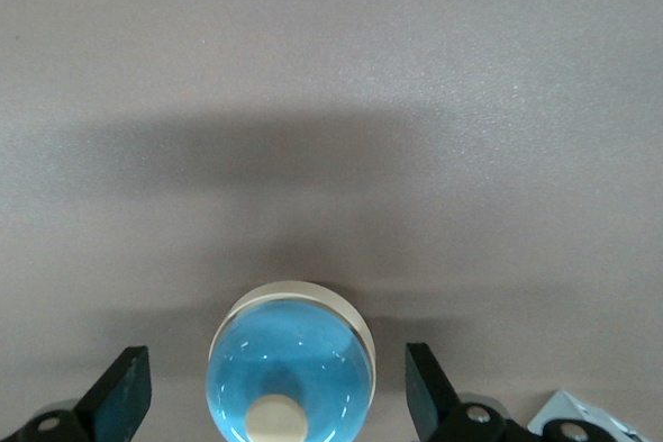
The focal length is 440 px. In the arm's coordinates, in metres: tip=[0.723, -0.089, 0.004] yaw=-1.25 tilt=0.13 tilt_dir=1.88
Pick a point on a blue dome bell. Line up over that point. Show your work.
Blue dome bell: at (290, 384)
Spot straight below the gripper: (277, 352)
Gap right in the image ≈ 0.009 m
Gap up in the image ≈ 0.006 m (measured parallel to the ground, though from here the point appears below the landing spot)
Image right, in the arm's axes = (cos(yaw), sin(yaw)) = (cos(-1.25), sin(-1.25)) = (0.315, -0.949)
Image up, in the arm's axes = (-sin(yaw), cos(yaw)) = (0.949, 0.315)
Move = gap right × image right + gap up × image up = 0.009 × (0.315, -0.949) + 0.006 × (0.949, 0.315) = (0.009, -0.007) m
Goal = tip + move = (0.723, -0.089) + (0.009, -0.007) = (0.732, -0.096) m
Distance to move = √(0.009² + (-0.007)²) = 0.011 m
Lined up already (within 0.02 m)? 0.011 < 0.02, so yes
